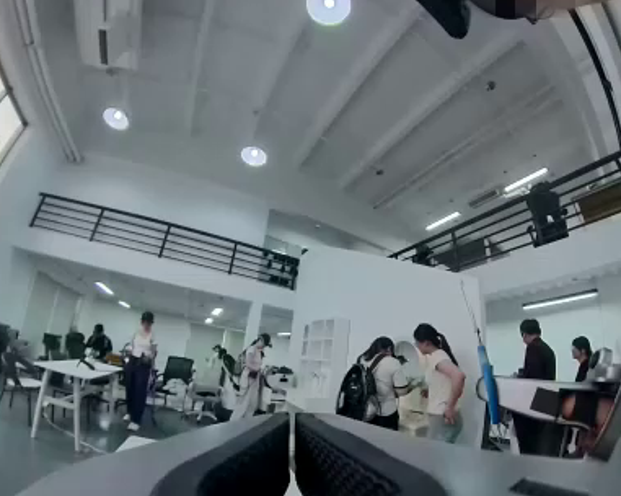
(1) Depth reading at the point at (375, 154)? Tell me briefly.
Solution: Roughly 5.9 m.
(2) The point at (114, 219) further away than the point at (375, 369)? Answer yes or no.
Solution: yes
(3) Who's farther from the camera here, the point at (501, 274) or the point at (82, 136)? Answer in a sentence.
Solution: My answer is the point at (82, 136).
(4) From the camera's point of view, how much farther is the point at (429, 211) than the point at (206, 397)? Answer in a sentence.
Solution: It's 4.2 m farther away.
